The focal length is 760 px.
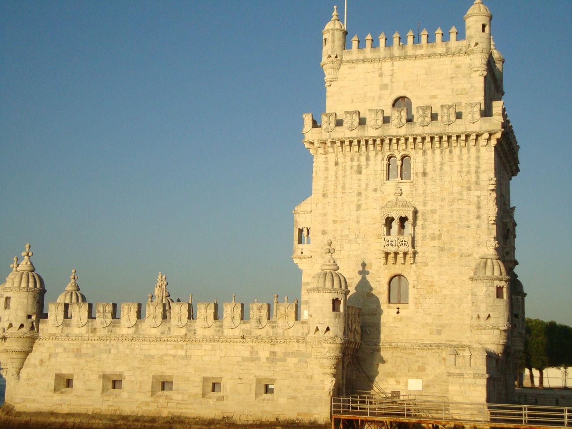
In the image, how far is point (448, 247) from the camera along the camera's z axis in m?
35.1

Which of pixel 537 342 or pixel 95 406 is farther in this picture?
pixel 537 342

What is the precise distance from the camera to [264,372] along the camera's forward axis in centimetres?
3294

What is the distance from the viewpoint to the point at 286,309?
33250 millimetres

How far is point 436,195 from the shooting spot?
1405 inches

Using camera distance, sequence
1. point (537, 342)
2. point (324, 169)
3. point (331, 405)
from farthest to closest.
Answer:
point (537, 342) > point (324, 169) > point (331, 405)

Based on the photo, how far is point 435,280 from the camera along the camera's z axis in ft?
115

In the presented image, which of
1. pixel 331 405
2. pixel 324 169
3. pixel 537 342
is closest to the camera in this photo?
pixel 331 405

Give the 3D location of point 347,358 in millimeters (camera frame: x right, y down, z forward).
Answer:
(2753, 6411, 33781)

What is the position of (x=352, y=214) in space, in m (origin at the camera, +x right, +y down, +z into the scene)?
(3.22, -0.01, 36.56)

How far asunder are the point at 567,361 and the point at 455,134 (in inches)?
1839

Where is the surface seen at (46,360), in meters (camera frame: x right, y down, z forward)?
(-11.14, 6.80, 35.28)

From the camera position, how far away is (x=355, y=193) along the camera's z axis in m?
36.7

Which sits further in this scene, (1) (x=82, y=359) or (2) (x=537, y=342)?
(2) (x=537, y=342)

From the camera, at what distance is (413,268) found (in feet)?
116

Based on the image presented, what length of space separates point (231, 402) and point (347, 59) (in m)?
17.9

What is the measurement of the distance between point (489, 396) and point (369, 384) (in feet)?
18.1

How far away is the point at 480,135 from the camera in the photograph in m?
35.4

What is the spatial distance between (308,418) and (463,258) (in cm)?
1015

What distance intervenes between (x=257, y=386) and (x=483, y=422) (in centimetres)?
953

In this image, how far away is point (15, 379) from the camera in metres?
35.5

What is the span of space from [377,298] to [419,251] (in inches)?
116

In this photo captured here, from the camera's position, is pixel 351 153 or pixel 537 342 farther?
pixel 537 342
